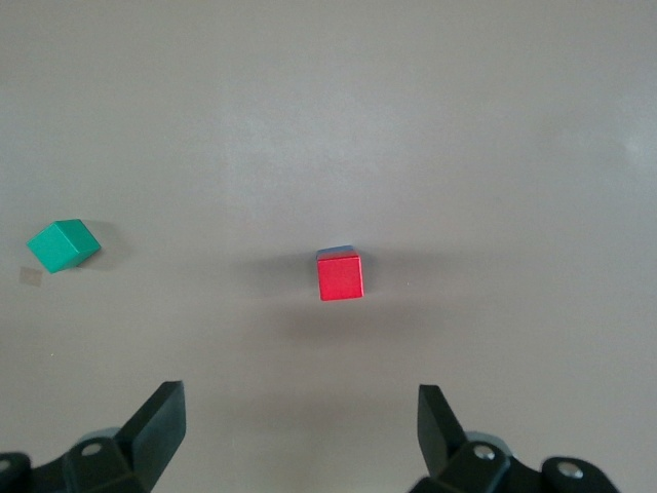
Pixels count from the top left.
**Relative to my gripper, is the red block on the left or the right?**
right

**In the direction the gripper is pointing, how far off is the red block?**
292 mm

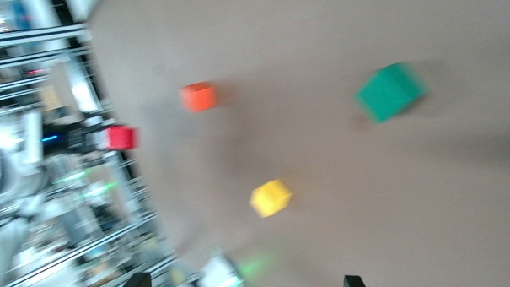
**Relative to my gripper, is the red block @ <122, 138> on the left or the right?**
left

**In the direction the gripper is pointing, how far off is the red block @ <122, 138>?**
345 mm

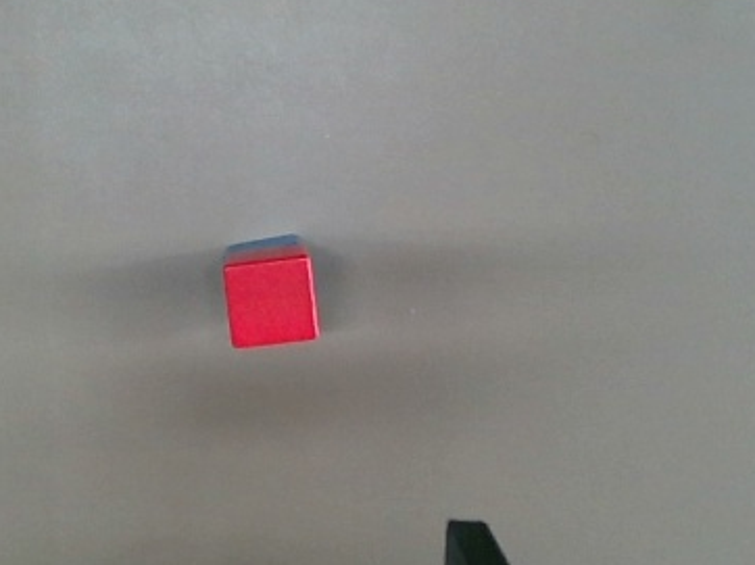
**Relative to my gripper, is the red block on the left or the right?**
right

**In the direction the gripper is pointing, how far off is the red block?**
292 mm

